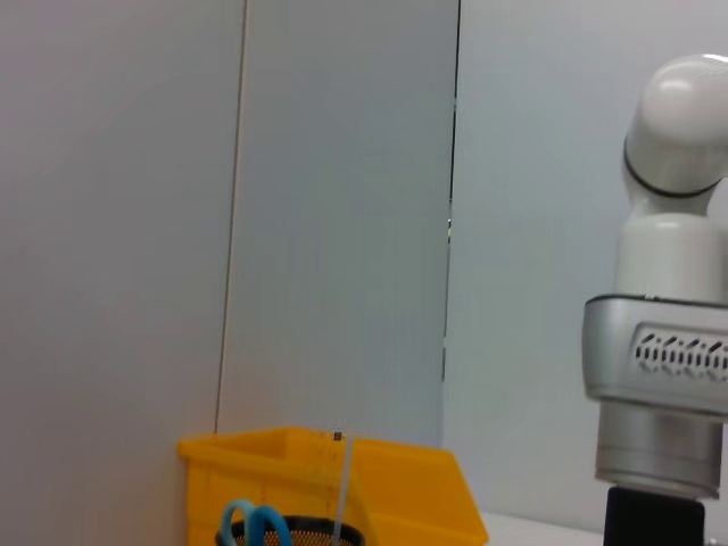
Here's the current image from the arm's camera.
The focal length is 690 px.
Tell me the depth offset from the yellow bin at 387,484 to pixel 555,494. 249 millimetres
Is it more than 1000 millimetres from the camera to pixel 175,371? no
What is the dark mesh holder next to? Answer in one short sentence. The dark mesh holder is next to a yellow bin.
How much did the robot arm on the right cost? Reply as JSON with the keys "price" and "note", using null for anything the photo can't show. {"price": null, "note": "The photo does not show what the robot arm cost."}
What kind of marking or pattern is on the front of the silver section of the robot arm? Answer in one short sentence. It has a row of short, dark, slot-like marks.
